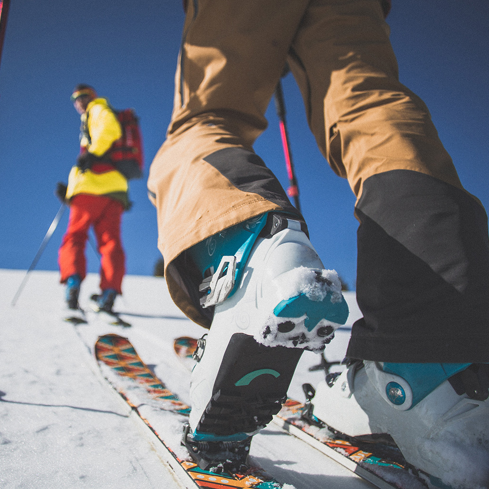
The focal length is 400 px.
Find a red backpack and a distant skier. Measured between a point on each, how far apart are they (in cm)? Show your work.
Red backpack: pixel (128, 146), depth ≈ 318.6 cm
Distant skier: pixel (94, 202), depth ≈ 301.0 cm
Difference across the image ≈ 51.9 cm
Depth difference = 318.6 − 301.0 = 17.6 cm
Distance = √(difference across the image² + depth difference²) = √(51.9² + 17.6²) = 54.8 cm
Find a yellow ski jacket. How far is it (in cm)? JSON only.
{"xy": [98, 146], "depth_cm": 299.3}
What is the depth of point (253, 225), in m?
1.008
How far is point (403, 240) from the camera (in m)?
0.992
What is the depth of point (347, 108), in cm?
110.6
